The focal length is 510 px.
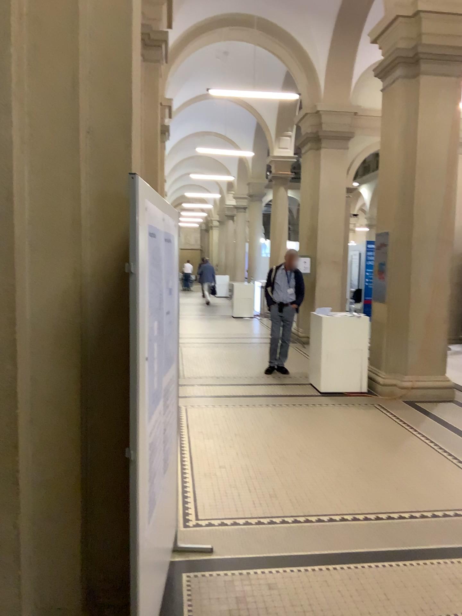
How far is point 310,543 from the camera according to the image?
3027mm

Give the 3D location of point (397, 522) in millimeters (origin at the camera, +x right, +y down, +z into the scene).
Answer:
(1064, 1392, 3299)

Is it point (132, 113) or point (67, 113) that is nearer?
point (67, 113)

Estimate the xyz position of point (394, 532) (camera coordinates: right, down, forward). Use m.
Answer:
(1.01, 1.40, 3.18)

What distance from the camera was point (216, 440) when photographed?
4676 mm

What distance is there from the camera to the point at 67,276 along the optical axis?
186 centimetres

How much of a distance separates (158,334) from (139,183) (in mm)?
683

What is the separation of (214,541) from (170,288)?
5.37 ft

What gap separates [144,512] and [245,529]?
1602 mm

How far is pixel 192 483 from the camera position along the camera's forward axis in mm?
3785

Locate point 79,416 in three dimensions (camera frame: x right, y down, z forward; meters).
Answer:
(-0.58, 0.42, 1.96)

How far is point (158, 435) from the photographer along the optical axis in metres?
2.23

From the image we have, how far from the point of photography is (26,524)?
188cm

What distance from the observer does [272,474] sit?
157 inches

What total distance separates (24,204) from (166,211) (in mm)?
586

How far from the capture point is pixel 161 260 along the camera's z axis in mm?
2160

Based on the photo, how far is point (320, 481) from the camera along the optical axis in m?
3.88

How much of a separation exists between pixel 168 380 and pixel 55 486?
709 mm

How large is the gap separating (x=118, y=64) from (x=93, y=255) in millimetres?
754
